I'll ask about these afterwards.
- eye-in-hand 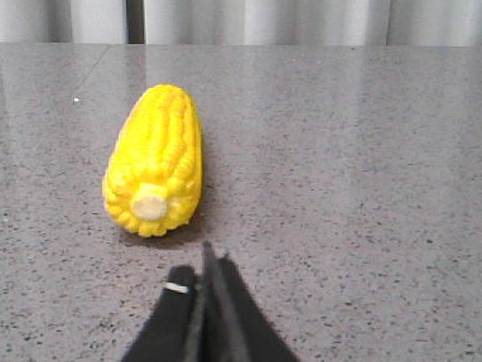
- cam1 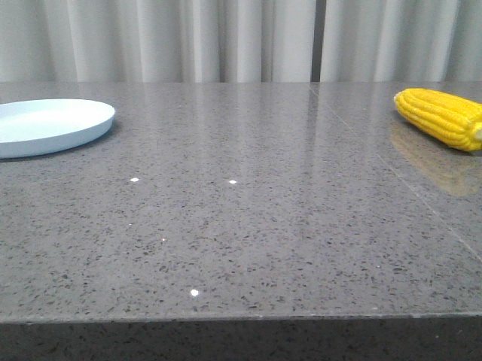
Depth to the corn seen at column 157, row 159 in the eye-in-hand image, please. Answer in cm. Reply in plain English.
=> 30.2 cm.
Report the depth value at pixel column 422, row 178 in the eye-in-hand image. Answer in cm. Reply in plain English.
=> 39.1 cm from the camera.
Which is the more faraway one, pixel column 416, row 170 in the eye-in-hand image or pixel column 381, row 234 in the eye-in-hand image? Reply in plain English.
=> Pixel column 416, row 170 in the eye-in-hand image sits farther back.
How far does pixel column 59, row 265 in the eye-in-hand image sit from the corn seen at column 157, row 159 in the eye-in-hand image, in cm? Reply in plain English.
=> About 6.9 cm apart.
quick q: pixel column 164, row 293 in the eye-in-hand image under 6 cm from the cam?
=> no
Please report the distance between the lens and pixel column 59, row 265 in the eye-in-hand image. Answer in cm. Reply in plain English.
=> Somewhere near 29.5 cm.
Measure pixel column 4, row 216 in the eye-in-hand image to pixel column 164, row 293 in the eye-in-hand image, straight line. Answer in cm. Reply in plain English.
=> Estimated: 26.1 cm.
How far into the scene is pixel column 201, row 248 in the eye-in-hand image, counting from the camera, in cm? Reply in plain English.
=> 31.2 cm from the camera.
